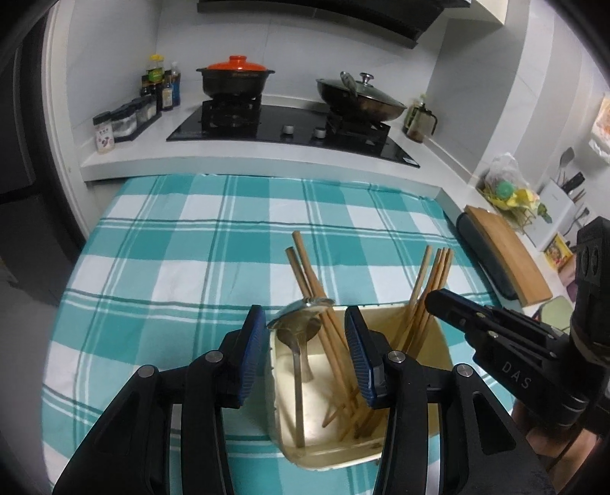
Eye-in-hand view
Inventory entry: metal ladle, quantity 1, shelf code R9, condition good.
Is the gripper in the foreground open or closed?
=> The gripper is open, with a gap between its fingers.
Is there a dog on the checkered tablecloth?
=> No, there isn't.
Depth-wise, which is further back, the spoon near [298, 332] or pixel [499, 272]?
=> pixel [499, 272]
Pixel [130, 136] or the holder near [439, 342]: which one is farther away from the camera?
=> pixel [130, 136]
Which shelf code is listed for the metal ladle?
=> R9
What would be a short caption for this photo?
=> Robot gripper reaching toward kitchen utensils
